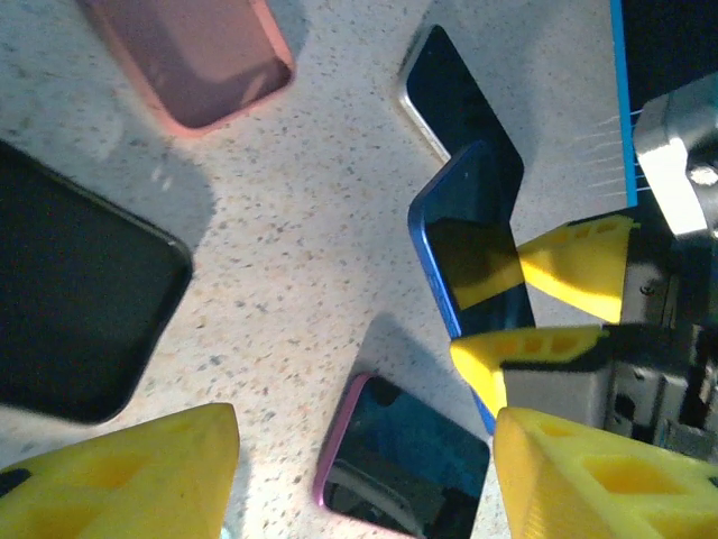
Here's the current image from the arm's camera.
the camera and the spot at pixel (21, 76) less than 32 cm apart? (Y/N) Y
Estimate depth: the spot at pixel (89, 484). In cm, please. It's about 6.3 cm away.
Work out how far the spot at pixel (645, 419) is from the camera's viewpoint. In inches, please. Approximately 5.6 in.
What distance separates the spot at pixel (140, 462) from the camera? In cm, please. Estimated at 6.9 cm.
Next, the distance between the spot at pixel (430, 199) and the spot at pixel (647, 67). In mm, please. 640 mm
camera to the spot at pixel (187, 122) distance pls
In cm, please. 18.0 cm.
